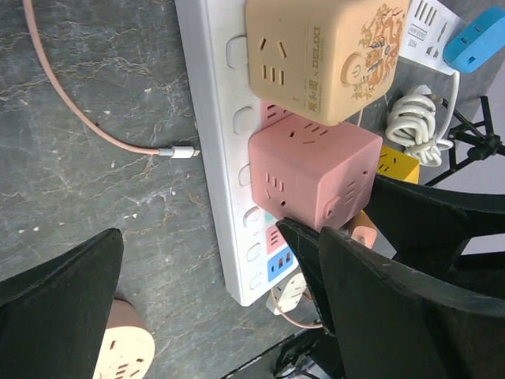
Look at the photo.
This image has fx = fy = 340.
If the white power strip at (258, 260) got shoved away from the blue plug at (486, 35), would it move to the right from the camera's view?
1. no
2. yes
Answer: 1. no
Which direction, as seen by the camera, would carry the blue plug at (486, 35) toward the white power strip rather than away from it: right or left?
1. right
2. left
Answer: 2. left
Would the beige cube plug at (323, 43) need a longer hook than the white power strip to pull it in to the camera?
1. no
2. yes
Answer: 1. no
